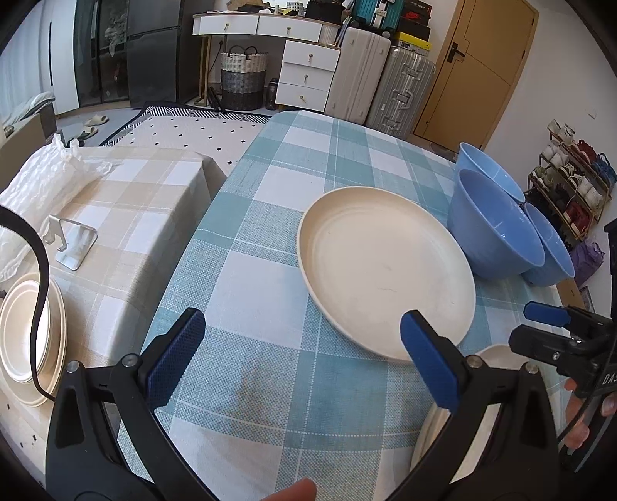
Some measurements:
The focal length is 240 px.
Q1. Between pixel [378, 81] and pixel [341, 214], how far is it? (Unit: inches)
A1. 60.5 in

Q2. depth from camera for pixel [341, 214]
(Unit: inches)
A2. 10.0 in

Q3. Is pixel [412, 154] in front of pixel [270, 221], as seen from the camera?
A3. No

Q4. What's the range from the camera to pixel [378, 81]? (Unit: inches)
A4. 50.2 in

